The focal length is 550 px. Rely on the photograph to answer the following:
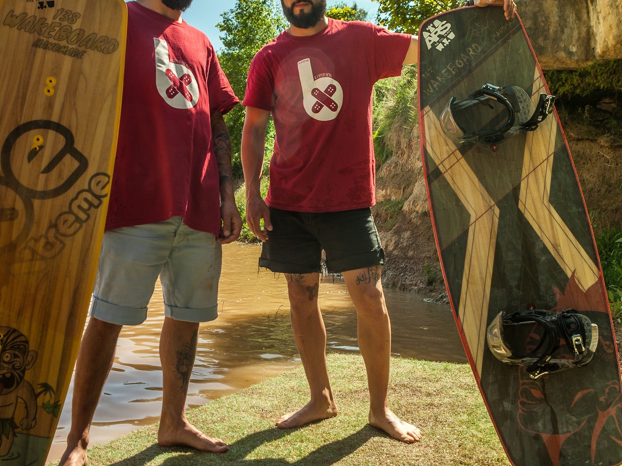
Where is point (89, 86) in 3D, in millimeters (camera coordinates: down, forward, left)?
(-557, 2006, 845)

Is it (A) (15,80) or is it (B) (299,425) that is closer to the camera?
(A) (15,80)

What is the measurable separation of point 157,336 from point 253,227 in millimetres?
2731

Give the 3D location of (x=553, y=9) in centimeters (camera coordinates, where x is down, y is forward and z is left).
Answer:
(-228, 581, -244)

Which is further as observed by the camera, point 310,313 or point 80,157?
point 310,313

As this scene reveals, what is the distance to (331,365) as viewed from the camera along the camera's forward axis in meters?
3.44

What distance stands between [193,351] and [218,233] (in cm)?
51

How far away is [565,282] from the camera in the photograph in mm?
2257

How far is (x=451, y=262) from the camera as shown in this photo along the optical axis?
88.3 inches

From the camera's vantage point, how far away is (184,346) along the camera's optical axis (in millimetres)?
2235

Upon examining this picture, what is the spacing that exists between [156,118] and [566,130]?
561 centimetres

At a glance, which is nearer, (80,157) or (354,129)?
(80,157)

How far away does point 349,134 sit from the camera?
244 cm

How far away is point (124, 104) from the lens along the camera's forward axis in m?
2.08

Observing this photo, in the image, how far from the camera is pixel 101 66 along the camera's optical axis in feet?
6.64

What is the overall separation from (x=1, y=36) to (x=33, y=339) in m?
1.13

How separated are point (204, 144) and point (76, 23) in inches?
27.1

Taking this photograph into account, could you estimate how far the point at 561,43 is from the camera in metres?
5.78

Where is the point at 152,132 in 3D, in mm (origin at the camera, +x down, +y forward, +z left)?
(-393, 2084, 617)

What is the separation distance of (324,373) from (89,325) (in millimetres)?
1078

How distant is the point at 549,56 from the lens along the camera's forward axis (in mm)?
5870
